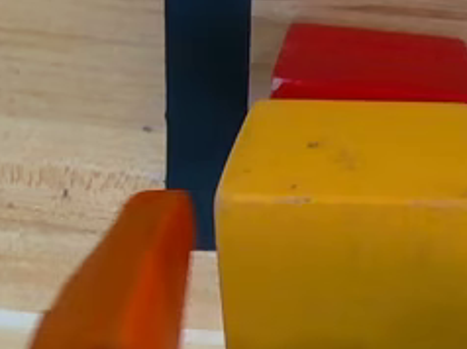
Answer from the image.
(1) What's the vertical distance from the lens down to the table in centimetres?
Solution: 17.2
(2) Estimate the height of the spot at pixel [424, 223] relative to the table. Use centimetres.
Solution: 7.6
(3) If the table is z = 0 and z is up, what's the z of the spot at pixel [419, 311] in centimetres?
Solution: 7.5
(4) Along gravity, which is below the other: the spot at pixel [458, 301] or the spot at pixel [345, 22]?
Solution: spot at pixel [345, 22]
